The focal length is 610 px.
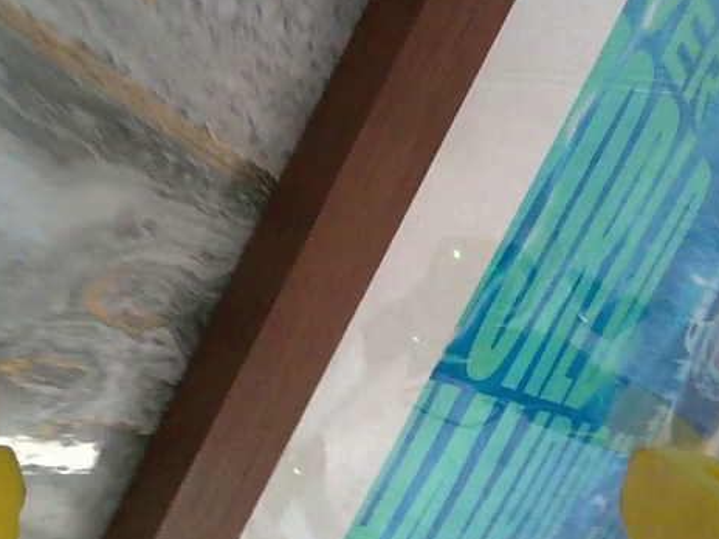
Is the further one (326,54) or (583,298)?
(583,298)

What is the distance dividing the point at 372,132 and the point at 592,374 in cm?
16.9

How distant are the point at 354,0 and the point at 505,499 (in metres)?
0.191

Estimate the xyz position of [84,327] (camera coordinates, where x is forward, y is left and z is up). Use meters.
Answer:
(0.104, 0.048, -0.010)

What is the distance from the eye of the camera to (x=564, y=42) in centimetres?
15.4

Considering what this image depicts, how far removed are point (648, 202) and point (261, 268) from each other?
15.8 centimetres

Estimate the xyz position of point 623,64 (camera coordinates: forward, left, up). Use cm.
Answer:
(17.5, -7.4, 5.8)

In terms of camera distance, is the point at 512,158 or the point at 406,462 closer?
the point at 512,158

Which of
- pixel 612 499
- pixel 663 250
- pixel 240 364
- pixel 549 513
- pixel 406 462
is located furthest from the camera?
pixel 612 499

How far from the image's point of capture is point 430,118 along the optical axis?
0.396ft

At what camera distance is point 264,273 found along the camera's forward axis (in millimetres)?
116

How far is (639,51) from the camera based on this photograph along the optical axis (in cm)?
17.8

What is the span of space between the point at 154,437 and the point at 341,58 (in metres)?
0.085

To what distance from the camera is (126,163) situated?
9.8cm

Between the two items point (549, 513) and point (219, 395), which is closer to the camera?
point (219, 395)

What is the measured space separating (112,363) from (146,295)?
0.014m

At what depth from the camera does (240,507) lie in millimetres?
127

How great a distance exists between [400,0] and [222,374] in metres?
0.078

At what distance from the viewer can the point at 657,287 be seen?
253 mm

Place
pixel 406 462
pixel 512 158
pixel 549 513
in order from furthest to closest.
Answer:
1. pixel 549 513
2. pixel 406 462
3. pixel 512 158

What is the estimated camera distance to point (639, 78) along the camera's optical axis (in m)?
0.183

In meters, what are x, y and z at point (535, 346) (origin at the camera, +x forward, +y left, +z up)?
(0.204, -0.057, -0.025)

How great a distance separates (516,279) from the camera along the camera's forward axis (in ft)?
0.596
